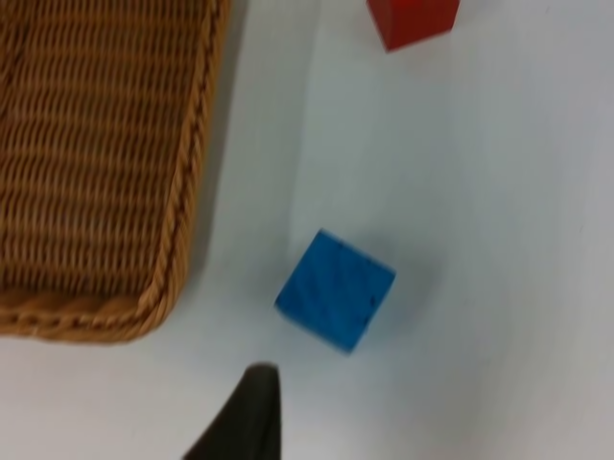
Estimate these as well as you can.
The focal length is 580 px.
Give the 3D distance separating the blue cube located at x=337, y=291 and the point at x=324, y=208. The straight-line distance between the blue cube located at x=337, y=291 and the point at x=324, y=208 is 0.079 m.
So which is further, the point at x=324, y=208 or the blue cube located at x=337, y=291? Given the point at x=324, y=208 and the blue cube located at x=337, y=291, the farther one from the lens is the point at x=324, y=208.
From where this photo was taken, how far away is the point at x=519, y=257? The point at x=519, y=257 is at a depth of 0.365 m.
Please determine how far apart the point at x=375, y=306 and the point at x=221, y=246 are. The point at x=221, y=246 lies at a distance from the point at x=375, y=306 of about 0.116 m.
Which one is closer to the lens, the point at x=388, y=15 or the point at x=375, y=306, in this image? From the camera's viewpoint, the closer of the point at x=388, y=15 and the point at x=375, y=306 is the point at x=375, y=306.
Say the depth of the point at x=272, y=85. From where the picture was taken, the point at x=272, y=85 is about 0.405 m away.
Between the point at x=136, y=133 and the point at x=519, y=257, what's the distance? Between the point at x=136, y=133 and the point at x=519, y=257, the distance is 0.258 m.
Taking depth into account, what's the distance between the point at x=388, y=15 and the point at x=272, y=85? The point at x=272, y=85 lies at a distance from the point at x=388, y=15 of about 0.089 m.
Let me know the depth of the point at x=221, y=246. From the lens, the point at x=221, y=246 is about 0.378 m away.
